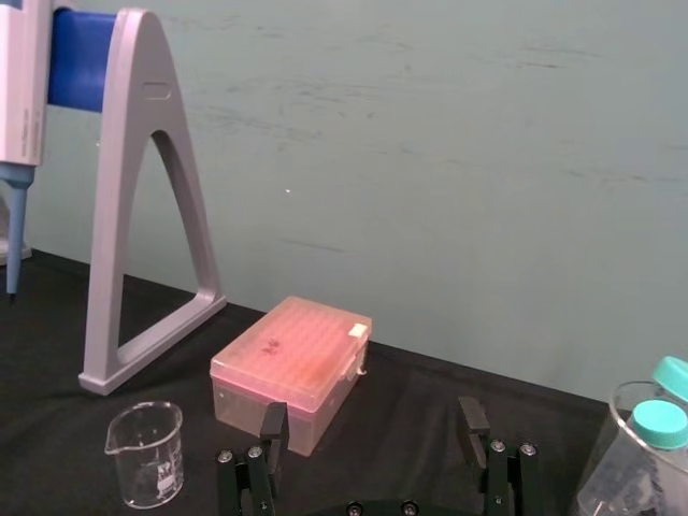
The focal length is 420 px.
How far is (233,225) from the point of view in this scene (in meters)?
0.765

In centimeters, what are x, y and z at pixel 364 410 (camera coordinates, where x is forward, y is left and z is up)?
(33.8, -1.3, -11.6)

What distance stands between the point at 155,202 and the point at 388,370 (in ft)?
2.023

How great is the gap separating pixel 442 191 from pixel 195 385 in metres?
0.440

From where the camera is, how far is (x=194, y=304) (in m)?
0.432

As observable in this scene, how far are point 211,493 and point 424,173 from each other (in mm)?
502

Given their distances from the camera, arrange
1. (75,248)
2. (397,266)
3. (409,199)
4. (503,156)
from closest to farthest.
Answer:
(503,156), (409,199), (397,266), (75,248)

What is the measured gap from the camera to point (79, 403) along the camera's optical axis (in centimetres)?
31.5

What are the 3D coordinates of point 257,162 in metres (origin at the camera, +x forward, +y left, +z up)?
(0.705, 0.151, 0.170)

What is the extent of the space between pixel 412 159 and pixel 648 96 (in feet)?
0.985

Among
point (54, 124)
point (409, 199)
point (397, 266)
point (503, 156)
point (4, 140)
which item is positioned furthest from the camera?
point (54, 124)

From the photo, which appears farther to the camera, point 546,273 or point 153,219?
point 153,219

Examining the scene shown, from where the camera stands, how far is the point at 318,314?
363 mm

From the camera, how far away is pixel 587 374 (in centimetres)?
66.1

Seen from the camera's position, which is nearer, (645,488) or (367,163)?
(645,488)

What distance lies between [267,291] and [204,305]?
36.4 cm

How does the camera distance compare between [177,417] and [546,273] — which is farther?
[546,273]

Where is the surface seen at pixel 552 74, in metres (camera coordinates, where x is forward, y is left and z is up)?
(0.537, -0.260, 0.243)

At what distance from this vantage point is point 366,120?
2.054 feet

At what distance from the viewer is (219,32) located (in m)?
0.647

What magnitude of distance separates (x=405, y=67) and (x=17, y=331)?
548 mm

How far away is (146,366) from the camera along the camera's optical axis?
0.360m

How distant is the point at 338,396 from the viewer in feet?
1.030
